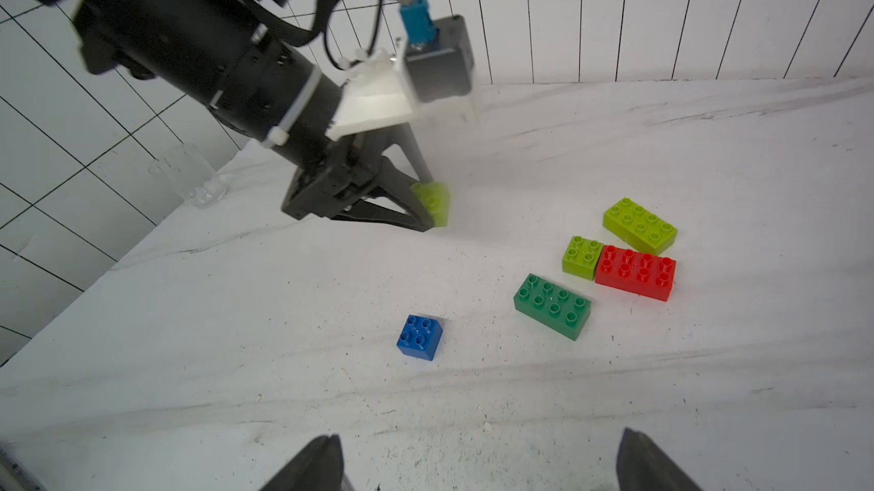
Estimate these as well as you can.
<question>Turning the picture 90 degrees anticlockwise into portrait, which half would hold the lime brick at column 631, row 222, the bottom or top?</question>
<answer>top</answer>
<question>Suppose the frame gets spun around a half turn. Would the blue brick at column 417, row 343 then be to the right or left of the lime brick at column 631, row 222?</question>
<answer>right</answer>
